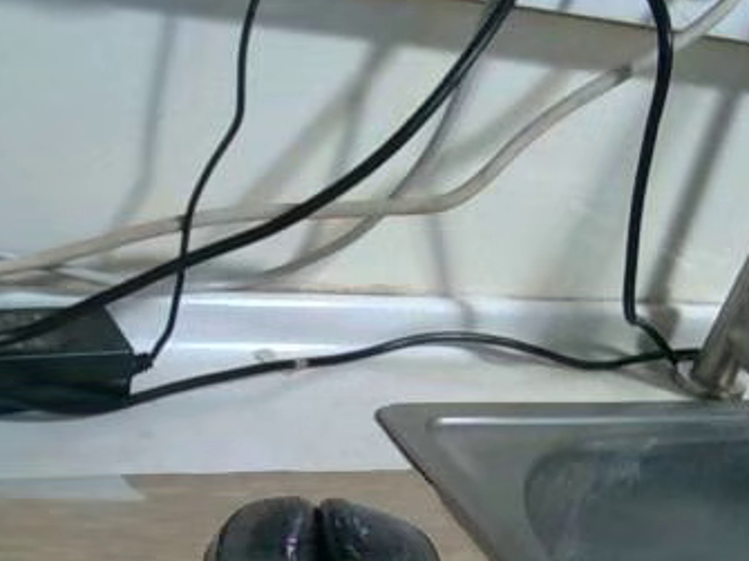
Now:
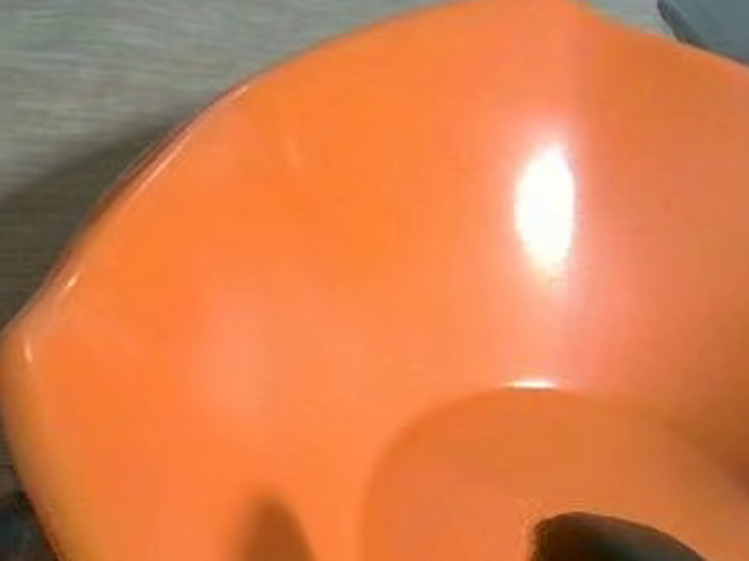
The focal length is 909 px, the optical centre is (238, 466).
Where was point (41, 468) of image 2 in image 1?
out of view
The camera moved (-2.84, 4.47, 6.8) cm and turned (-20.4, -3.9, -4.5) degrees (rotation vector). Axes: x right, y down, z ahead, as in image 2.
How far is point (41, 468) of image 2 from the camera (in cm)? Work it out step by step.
Same point in image 1: out of view, so can't triangulate
Depth ≈ 8.9 cm
